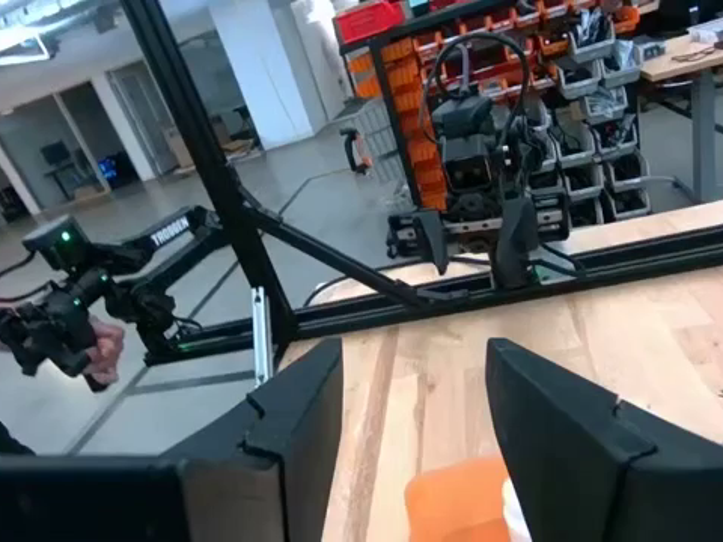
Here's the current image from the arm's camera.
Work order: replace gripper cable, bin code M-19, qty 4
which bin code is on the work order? The bin code is M-19.
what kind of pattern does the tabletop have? Light wood grain in strips
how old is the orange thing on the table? Can't tell from a photo
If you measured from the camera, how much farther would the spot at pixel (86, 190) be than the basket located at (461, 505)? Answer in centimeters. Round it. 505 cm.
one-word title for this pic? Workshop
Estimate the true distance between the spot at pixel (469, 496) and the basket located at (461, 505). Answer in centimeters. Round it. 1 cm.
